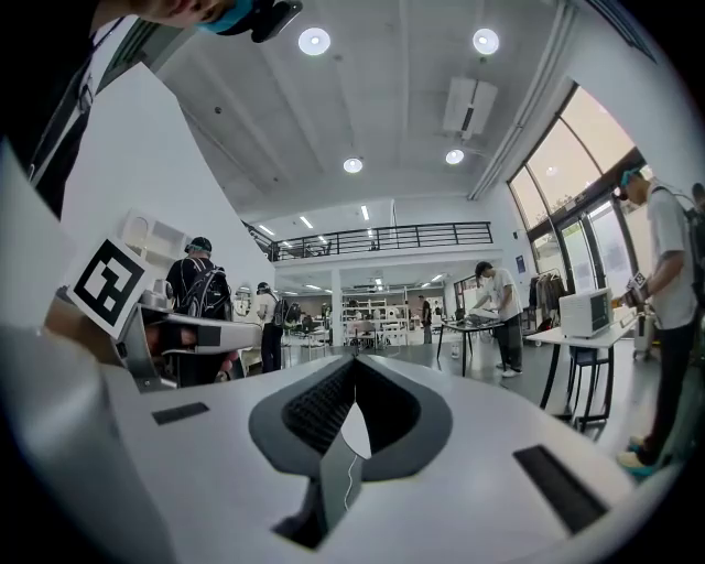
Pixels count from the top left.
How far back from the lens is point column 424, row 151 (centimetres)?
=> about 428.2 centimetres
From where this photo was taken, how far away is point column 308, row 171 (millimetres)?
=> about 5303 millimetres
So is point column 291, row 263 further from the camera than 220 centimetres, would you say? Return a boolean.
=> true
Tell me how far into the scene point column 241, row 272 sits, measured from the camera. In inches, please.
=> about 99.6 inches
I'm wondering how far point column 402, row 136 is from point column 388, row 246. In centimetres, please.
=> about 340.1 centimetres
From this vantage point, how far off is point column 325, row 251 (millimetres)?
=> about 5645 millimetres
